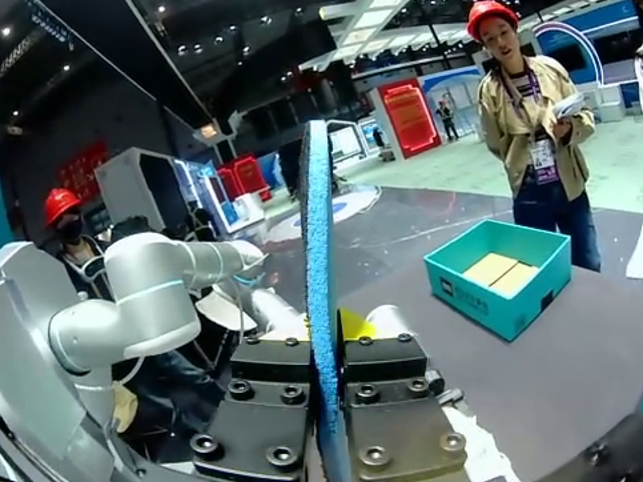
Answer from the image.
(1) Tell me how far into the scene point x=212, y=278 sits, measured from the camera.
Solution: 0.56 metres
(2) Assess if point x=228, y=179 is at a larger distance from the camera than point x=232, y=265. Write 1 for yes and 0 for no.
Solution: 1
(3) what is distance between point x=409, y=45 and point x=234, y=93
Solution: 5.82 metres
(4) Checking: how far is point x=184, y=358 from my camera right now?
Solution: 1.41 metres
